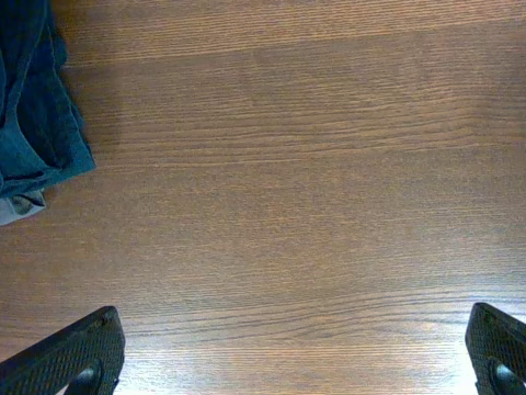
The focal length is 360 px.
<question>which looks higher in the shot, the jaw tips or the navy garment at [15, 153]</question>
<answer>In the shot, the navy garment at [15, 153] appears higher than the jaw tips.</answer>
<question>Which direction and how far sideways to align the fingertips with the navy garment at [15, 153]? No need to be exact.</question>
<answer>Best guess: 9 inches left.</answer>
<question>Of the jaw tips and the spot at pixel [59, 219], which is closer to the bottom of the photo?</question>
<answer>The jaw tips are nearer the bottom of the photo than the spot at pixel [59, 219].</answer>
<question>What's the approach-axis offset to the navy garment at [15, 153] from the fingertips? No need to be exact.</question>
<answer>8 inches or so.</answer>
